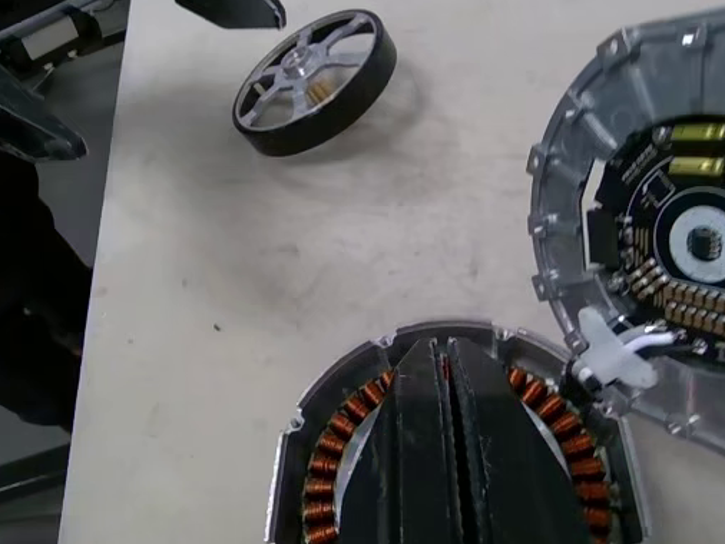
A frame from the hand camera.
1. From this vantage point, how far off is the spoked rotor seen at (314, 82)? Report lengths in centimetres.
25.3cm
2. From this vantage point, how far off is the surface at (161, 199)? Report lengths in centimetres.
27.3cm
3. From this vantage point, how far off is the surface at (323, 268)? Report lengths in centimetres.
22.0cm
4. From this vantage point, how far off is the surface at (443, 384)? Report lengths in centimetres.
8.3cm
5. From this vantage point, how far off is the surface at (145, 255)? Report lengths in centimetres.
24.9cm
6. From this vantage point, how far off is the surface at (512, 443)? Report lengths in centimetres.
6.9cm
